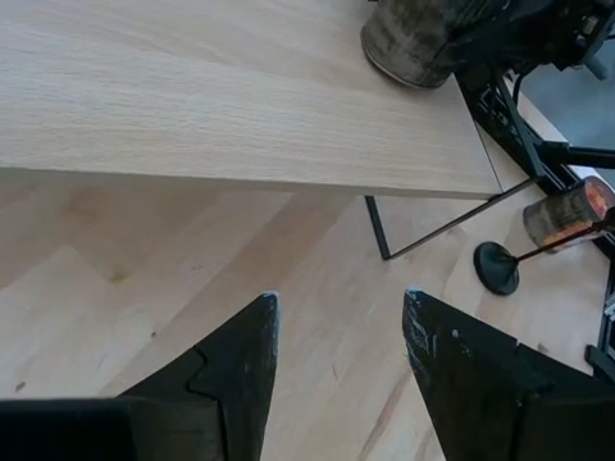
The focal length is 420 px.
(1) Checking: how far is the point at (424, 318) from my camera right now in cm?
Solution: 9.1 centimetres
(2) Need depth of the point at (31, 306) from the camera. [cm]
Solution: 27.0 centimetres
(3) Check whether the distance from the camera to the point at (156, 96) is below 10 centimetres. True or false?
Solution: False
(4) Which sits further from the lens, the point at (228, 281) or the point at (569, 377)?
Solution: The point at (228, 281)
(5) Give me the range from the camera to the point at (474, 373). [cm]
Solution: 7.1 centimetres
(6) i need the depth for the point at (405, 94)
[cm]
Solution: 31.3 centimetres
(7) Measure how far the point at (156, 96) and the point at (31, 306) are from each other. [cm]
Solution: 17.1 centimetres
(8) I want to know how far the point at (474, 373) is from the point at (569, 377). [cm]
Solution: 1.4 centimetres
